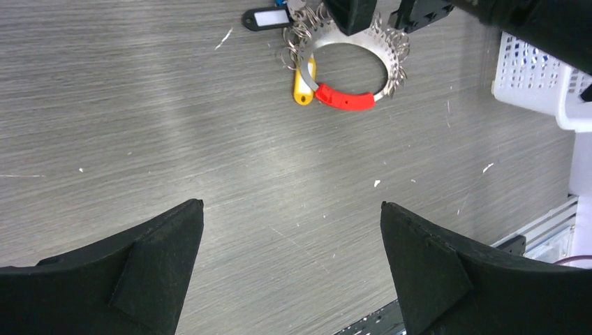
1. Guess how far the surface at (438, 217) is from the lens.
45.2 cm.
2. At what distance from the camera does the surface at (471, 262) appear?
7.2 cm.
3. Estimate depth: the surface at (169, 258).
10.9 cm.
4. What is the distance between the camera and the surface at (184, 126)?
26.4 cm.
